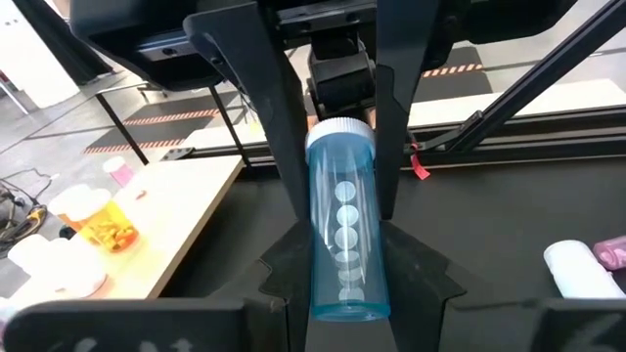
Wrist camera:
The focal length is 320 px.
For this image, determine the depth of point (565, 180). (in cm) 33.7cm
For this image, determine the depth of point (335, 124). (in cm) 10.8cm
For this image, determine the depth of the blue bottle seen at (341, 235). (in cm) 9.0cm
